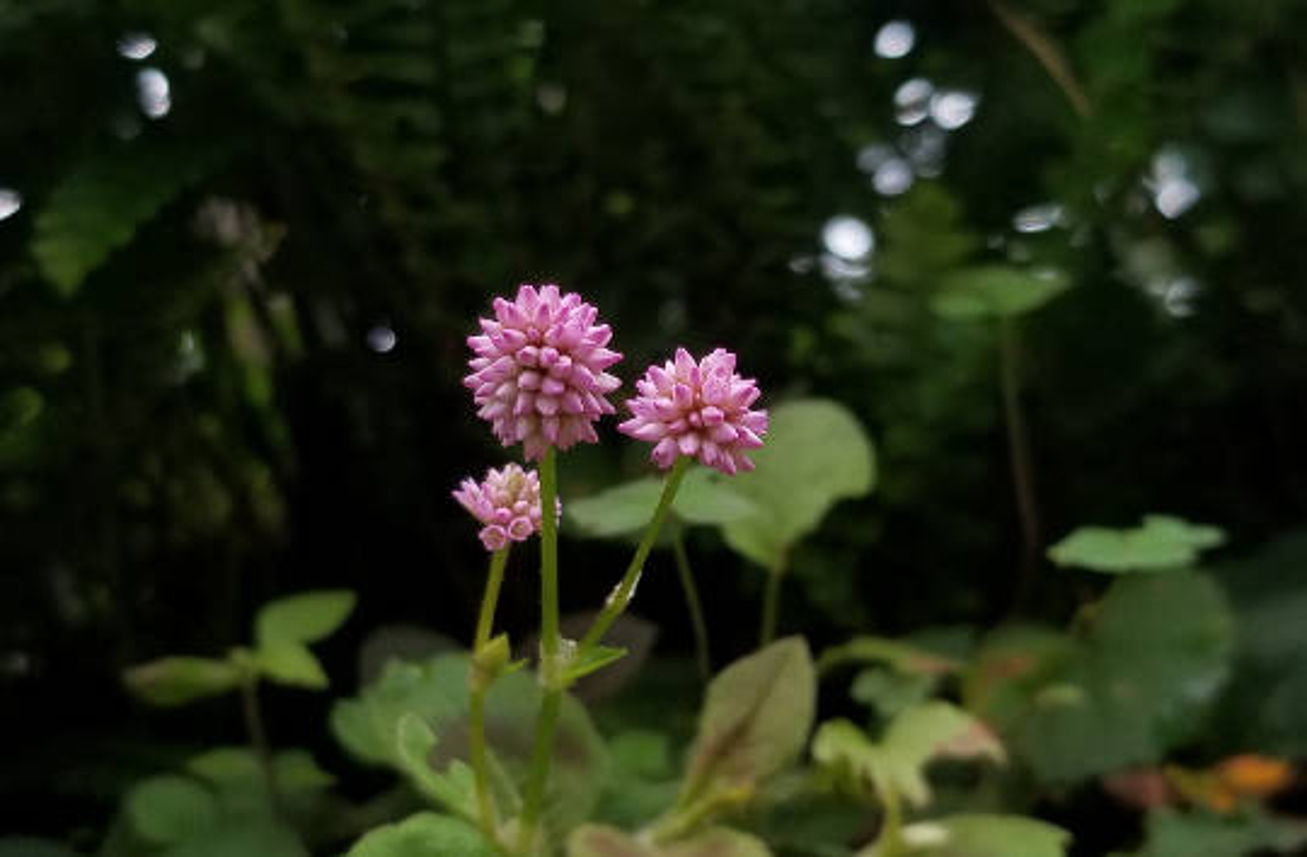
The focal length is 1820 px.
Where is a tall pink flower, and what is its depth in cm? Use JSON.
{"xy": [543, 371], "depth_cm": 11.0}
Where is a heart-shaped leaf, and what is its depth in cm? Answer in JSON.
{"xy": [799, 478], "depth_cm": 17.1}
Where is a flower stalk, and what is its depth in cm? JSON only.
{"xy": [480, 693], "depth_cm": 12.1}
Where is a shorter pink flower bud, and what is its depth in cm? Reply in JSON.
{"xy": [504, 504], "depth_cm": 11.9}
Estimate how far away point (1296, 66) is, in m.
0.220
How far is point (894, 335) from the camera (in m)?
0.194
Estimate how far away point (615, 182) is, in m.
0.201
